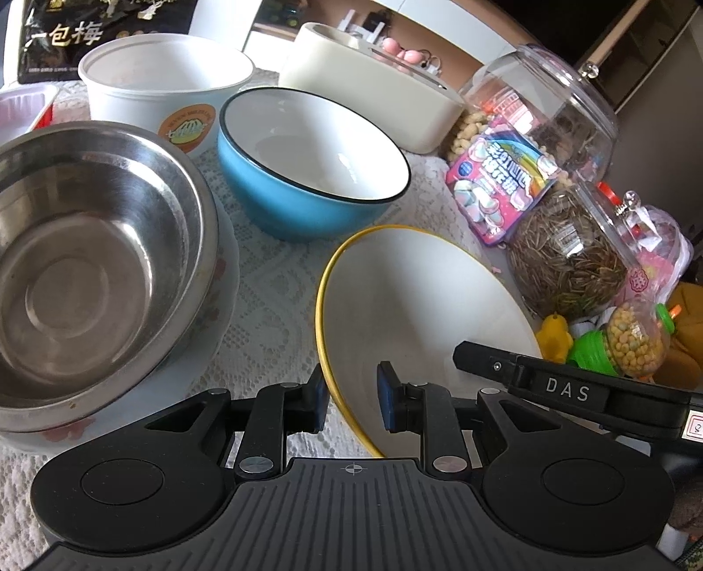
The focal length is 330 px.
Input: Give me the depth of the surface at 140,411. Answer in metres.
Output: ~0.104 metres.
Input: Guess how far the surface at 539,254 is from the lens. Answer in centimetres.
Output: ~32.2 centimetres.
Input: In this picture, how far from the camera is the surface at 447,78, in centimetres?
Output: ~166.2 centimetres.
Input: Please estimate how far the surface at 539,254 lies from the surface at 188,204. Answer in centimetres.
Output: ~33.8 centimetres.
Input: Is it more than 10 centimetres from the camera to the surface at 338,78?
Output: Yes.
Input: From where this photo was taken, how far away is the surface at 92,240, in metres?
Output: ~0.152 metres.
